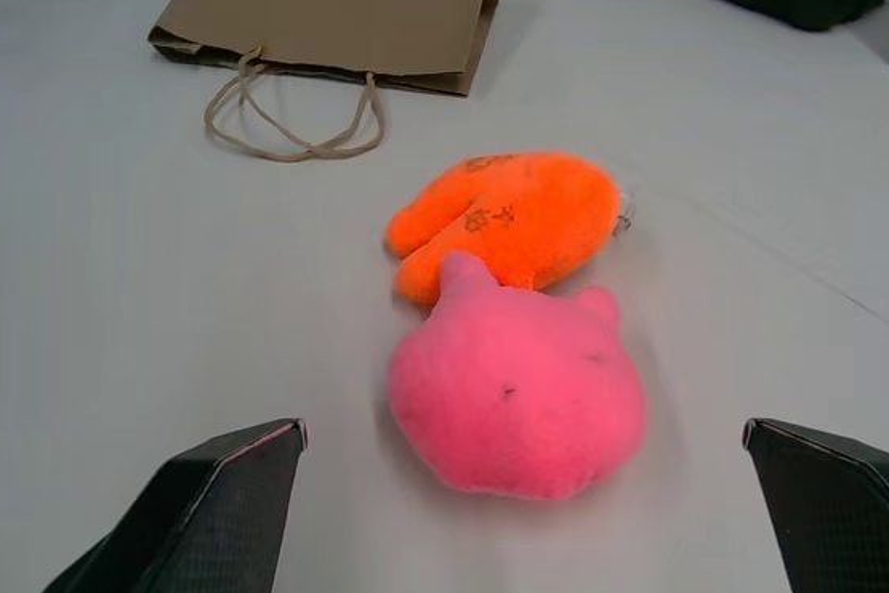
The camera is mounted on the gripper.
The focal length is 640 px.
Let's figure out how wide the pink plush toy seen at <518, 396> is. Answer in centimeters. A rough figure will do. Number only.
8
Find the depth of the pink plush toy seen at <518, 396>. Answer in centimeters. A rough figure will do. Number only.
19
